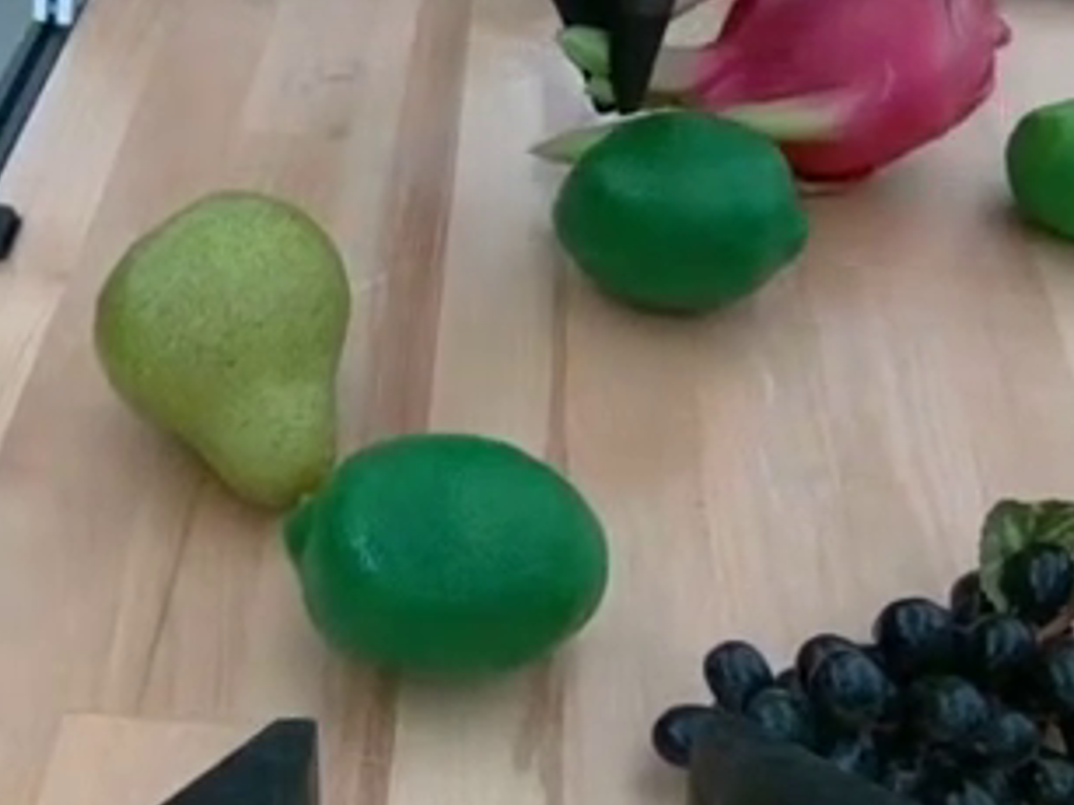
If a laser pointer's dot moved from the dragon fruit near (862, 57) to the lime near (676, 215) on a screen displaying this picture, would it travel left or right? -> left
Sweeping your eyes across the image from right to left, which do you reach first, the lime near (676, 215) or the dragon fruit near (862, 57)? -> the dragon fruit
